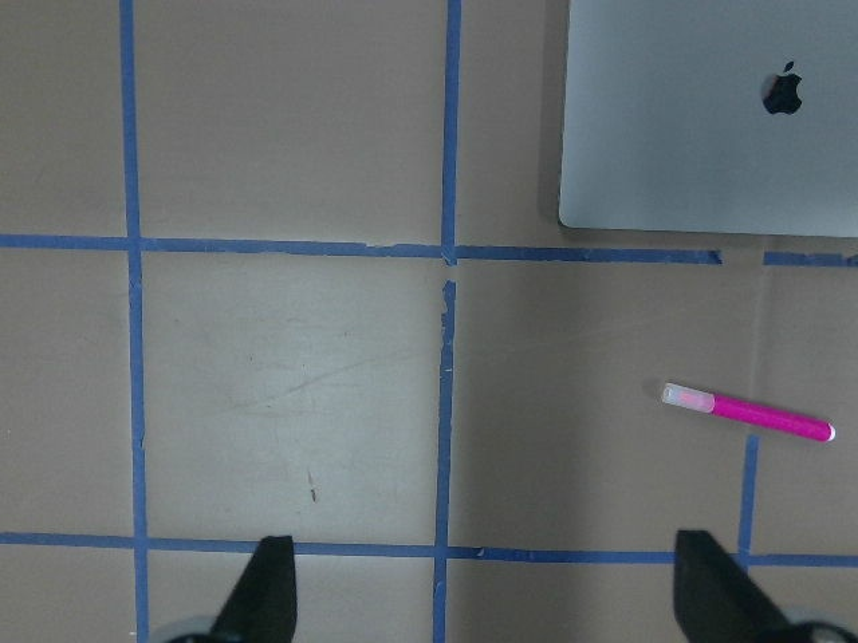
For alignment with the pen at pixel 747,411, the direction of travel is right.
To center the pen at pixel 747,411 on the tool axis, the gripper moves 22.3 centimetres right and 4.4 centimetres down.
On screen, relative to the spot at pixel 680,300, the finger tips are lower.
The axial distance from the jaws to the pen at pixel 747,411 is 30.9 centimetres.
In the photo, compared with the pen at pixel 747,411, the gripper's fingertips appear lower.
